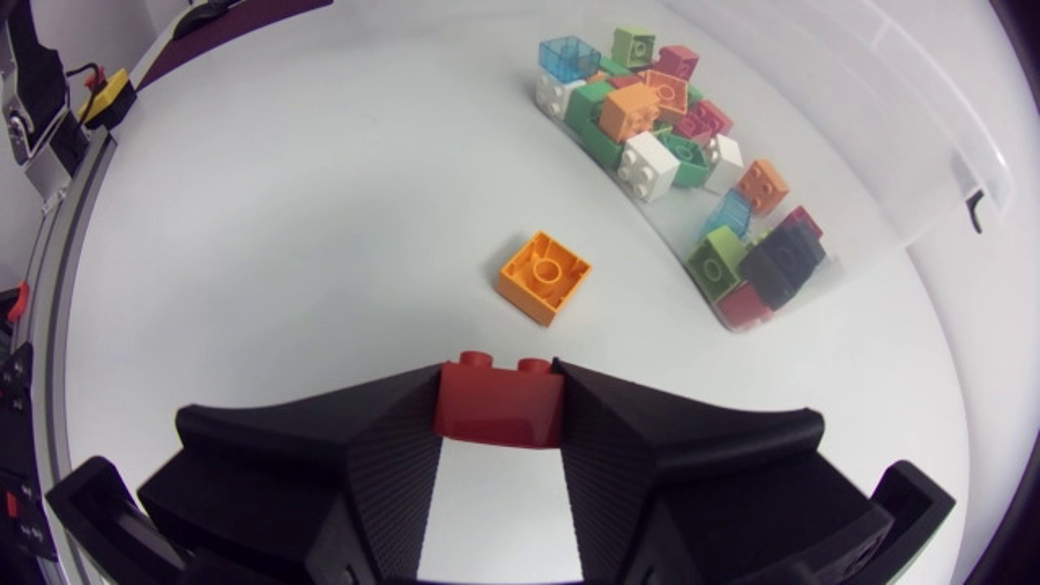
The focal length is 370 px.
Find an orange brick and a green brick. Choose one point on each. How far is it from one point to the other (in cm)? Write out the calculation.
Orange brick: at (543, 273), depth: about 17.6 cm
Green brick: at (720, 252), depth: about 16.9 cm
Gap across the image: about 9.4 cm
Depth gap = 17.6 - 16.9 = 0.7 cm
Distance = sqrt(gap across the image^2 + depth gap^2) = sqrt(9.4^2 + 0.7^2) = 9.4 cm
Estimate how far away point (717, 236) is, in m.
0.168
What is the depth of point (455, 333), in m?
0.172
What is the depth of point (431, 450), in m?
0.085
